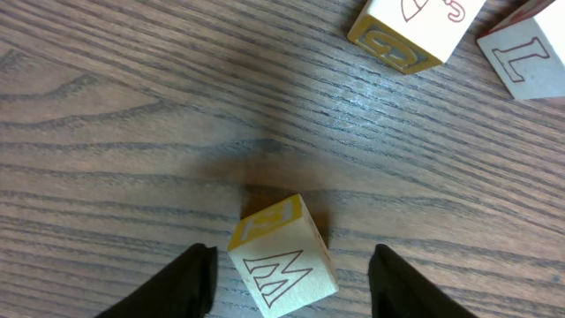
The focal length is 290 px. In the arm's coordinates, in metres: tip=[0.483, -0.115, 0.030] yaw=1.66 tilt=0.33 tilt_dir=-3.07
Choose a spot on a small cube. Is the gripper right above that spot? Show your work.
Small cube: at (523, 45)
Spot straight below the gripper: (280, 258)
Offset right in the image ≈ 0.083 m
Offset up in the image ≈ 0.073 m
Image right, in the arm's axes = (cos(yaw), sin(yaw)) = (cos(1.66), sin(1.66)) = (-0.089, 0.996)
Image up, in the arm's axes = (-sin(yaw), cos(yaw)) = (-0.996, -0.089)
Move = offset right × image right + offset up × image up = 0.083 × (-0.089, 0.996) + 0.073 × (-0.996, -0.089) = (-0.080, 0.076) m
Goal = tip + move = (0.483, -0.115) + (-0.080, 0.076) = (0.403, -0.039) m
Distance to move = √((-0.080)² + 0.076²) = 0.110 m
Lined up (within 0.02 m)? 0.110 ≥ 0.02, so no
